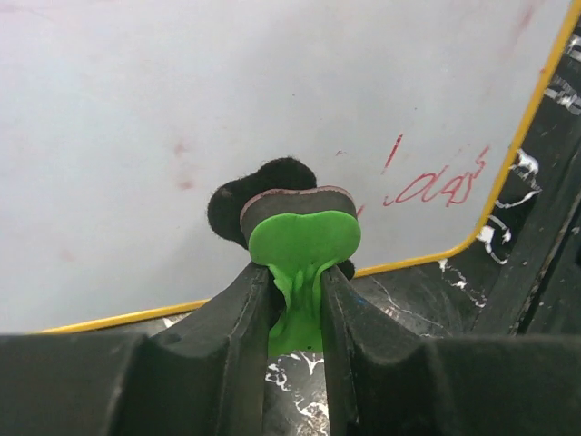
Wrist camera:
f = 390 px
From where the camera sits, does the spot at 152,297 lie nearer than the spot at 324,249? Reply YES or NO.
Answer:
NO
Checking: how far is the spot at 90,168 from the spot at 152,297 in m?
Answer:
0.081 m
which is deeper the spot at 90,168 or the spot at 443,202
Answer:
the spot at 443,202
please estimate depth for the spot at 246,63
Use m.
Answer:
0.151 m
i need the depth for the spot at 191,20
Use m.
Answer:
0.138 m
